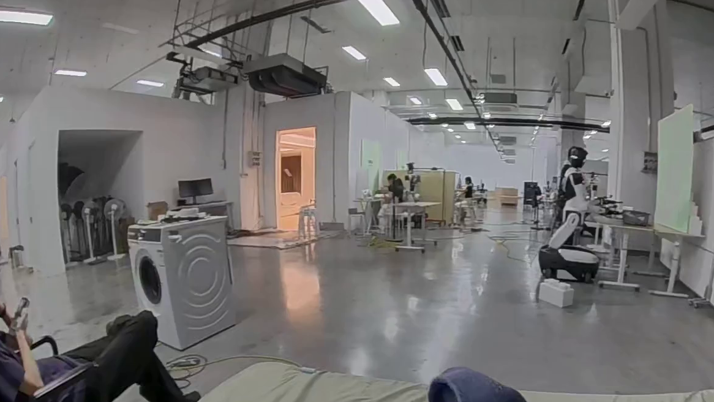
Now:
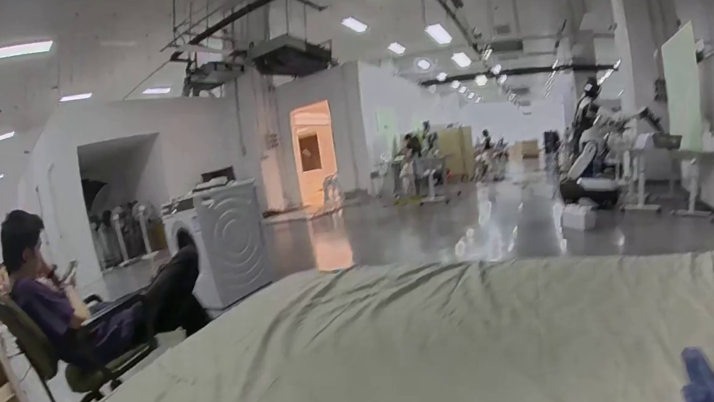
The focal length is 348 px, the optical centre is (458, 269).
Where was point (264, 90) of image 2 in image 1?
[255, 105]
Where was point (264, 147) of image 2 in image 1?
[245, 164]
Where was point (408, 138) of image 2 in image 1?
[390, 179]
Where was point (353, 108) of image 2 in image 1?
[340, 137]
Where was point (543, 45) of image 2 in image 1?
[536, 99]
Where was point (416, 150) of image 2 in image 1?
[397, 193]
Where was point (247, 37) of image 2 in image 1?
[246, 48]
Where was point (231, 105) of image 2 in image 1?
[219, 115]
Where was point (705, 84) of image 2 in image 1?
[698, 167]
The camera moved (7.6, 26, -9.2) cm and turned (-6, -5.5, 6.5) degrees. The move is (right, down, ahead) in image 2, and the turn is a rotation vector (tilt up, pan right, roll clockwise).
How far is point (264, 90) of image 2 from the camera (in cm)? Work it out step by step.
Match in image 1: (255, 105)
Lens distortion: too large to triangulate
Depth by eye ≈ 622.2 cm
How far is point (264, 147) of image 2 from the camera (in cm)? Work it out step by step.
Match in image 1: (245, 164)
Lens distortion: too large to triangulate
Depth by eye ≈ 641.0 cm
